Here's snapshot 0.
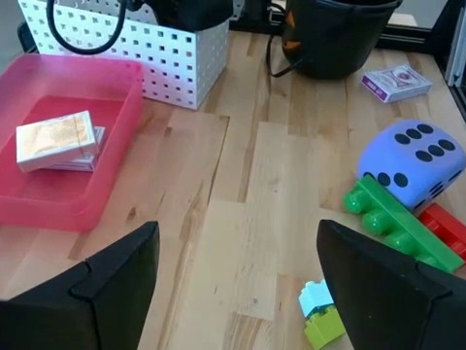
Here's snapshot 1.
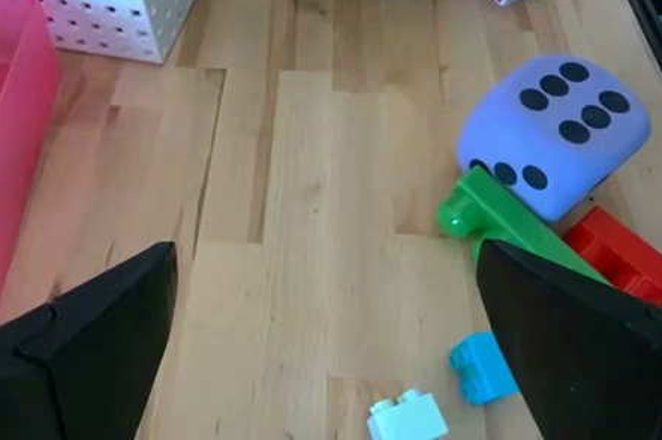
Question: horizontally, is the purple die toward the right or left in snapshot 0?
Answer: right

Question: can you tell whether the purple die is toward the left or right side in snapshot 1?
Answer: right

